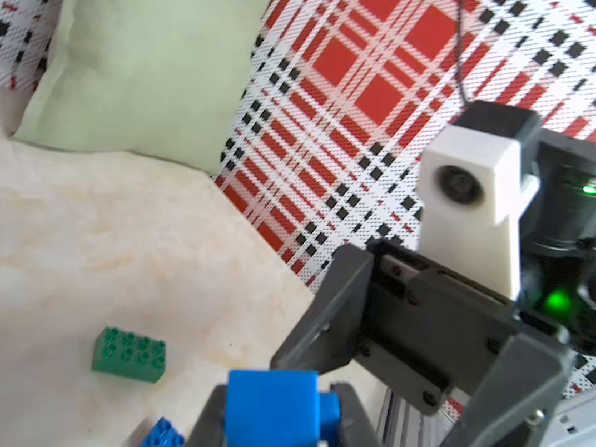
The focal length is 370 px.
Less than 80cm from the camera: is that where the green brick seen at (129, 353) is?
Yep.

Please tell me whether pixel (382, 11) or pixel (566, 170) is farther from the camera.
Pixel (382, 11).

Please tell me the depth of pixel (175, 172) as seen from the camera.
~69.4cm.

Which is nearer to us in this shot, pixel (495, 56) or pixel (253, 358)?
Pixel (253, 358).

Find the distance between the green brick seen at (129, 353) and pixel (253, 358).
~18.2cm.

